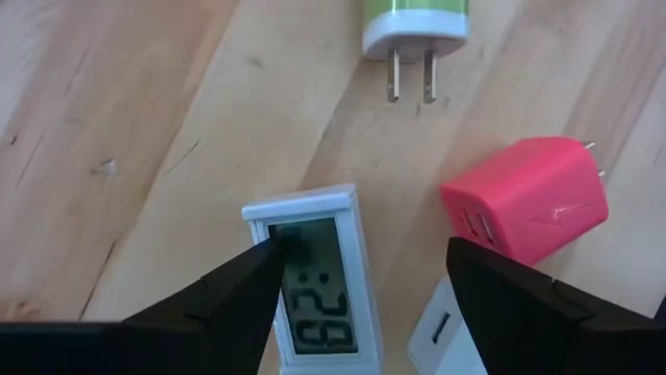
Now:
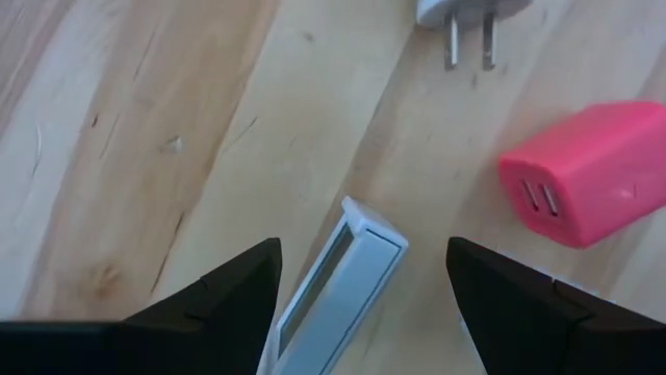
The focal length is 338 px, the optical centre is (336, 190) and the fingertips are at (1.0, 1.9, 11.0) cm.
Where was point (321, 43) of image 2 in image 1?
[268, 69]
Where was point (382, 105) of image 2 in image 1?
[329, 132]
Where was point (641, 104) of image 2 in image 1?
[565, 142]
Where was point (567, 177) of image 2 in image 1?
[500, 208]
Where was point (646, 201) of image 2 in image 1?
[569, 231]
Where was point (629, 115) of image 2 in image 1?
[554, 151]
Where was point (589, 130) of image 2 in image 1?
[520, 163]
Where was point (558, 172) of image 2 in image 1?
[491, 203]
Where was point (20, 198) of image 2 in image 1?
out of view
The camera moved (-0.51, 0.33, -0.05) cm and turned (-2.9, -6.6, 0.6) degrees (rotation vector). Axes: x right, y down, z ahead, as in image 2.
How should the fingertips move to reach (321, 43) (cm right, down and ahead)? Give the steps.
Same point in image 1: (268, 69)
Lens distortion: small
Corrected for the turn = (268, 69) rotated by (2.9, 6.6, -0.6) degrees = (306, 52)
Disparity in x = 306 - 321 = -15 px
Pixels from centre = 306 - 336 = -30 px
Depth = (focal length × move right - pixels from centre × move ahead) / disparity = (338 × (-0.51) - (-30) × (-0.05)) / (-15) = (-172.38 - 1.5) / (-15) = -173.88 / (-15) = 11.6 cm
Right of the camera = (x - centre x) × depth / focal length = (321 - 336) × 11.6 / 338 = -0.5 cm
Down from the camera = (y - centre y) × depth / focal length = (43 - 190) × 11.6 / 338 = -5.0 cm
From the fingertips = (right, down, depth) - fingertips = (-0.5, -5.0, 11.6) - (1.0, 1.9, 11.0) = (-1.5, -6.9, 0.6) cm
If I closed now, would that point be between the fingertips? no
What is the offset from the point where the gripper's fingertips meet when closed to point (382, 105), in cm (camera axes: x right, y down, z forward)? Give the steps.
Same point in image 1: (329, 132)
Lens distortion: small
Corrected for the turn = (329, 132) rotated by (2.9, 6.6, -0.6) degrees = (367, 114)
Disparity in x = 367 - 382 = -15 px
Pixels from centre = 367 - 336 = 31 px
Depth = (focal length × move right - pixels from centre × move ahead) / disparity = (338 × (-0.51) - 31 × (-0.05)) / (-15) = (-172.38 - (-1.55)) / (-15) = -170.83 / (-15) = 11.4 cm
Right of the camera = (x - centre x) × depth / focal length = (382 - 336) × 11.4 / 338 = 1.6 cm
Down from the camera = (y - centre y) × depth / focal length = (105 - 190) × 11.4 / 338 = -2.9 cm
From the fingertips = (right, down, depth) - fingertips = (1.6, -2.9, 11.4) - (1.0, 1.9, 11.0) = (0.6, -4.8, 0.4) cm
If I closed now, would that point be between the fingertips? no
